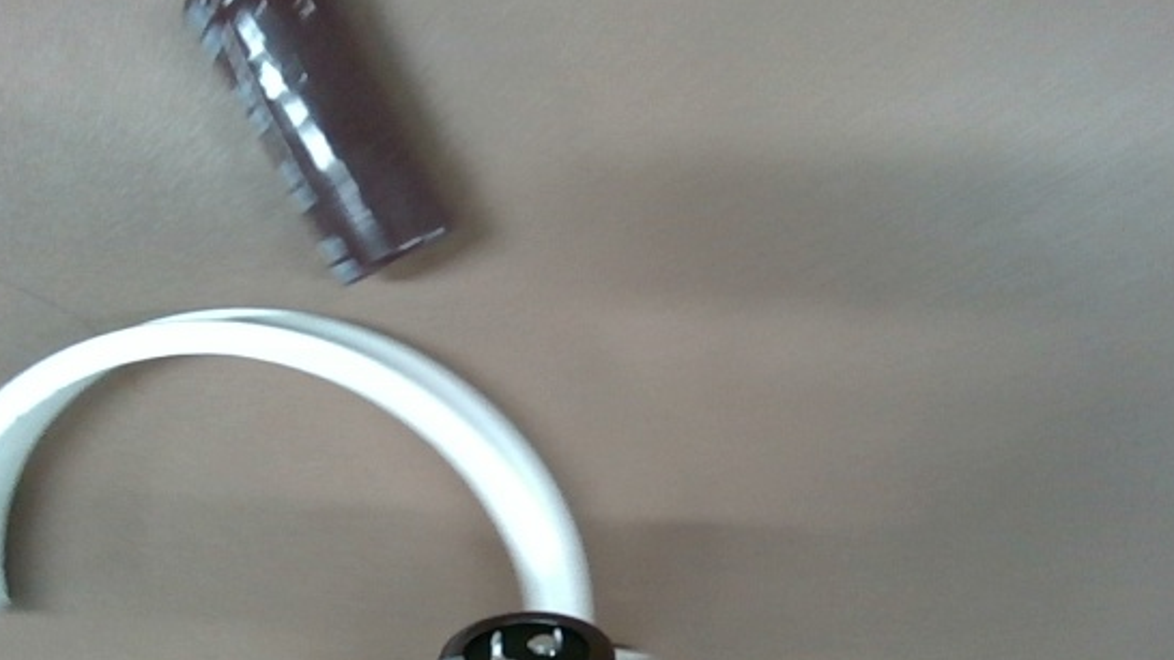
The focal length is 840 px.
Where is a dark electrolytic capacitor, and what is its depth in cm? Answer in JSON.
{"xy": [269, 24], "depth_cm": 15.7}
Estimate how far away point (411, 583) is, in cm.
22.1
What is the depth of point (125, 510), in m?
0.215
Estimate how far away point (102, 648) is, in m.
0.229
